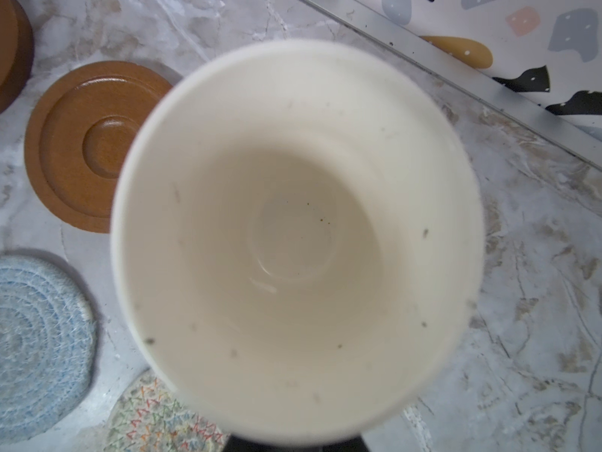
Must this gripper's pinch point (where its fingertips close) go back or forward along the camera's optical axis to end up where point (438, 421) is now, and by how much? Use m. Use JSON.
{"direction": "forward", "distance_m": 0.087}

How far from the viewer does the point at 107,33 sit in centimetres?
17.9

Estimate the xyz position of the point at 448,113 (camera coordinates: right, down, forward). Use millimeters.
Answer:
(113, -81, 197)

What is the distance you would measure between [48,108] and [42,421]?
0.616ft

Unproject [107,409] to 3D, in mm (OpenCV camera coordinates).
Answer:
(-128, 113, 165)

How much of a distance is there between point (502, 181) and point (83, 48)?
1.061ft

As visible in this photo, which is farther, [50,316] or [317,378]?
[50,316]

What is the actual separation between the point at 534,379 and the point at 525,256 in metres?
0.083

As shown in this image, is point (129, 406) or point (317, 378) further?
point (129, 406)

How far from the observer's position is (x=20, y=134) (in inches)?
6.70

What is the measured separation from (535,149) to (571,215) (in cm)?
5.5

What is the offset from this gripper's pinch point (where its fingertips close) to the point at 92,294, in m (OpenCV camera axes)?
(-0.138, -0.006, 0.073)

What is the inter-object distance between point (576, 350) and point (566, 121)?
177 mm

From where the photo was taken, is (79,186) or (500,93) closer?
(79,186)

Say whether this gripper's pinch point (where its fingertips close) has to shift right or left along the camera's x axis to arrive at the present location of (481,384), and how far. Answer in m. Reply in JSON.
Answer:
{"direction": "right", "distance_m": 0.133}

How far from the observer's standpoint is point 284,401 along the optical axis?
0.058 metres

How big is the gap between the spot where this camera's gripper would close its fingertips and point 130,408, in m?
0.137

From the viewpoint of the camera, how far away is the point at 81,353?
16.0 centimetres

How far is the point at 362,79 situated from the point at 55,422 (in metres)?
0.243

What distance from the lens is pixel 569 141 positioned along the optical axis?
22.2 cm

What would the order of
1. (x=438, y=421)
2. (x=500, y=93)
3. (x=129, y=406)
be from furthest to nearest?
(x=500, y=93) > (x=438, y=421) > (x=129, y=406)

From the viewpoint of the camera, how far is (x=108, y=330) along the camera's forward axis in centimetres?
16.8

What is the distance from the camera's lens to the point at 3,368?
155 millimetres

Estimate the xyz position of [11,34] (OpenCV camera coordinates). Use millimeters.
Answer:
(-193, -119, 163)

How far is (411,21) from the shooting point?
21.4 cm

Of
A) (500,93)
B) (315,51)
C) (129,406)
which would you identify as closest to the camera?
(315,51)

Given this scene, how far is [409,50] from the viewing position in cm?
21.5
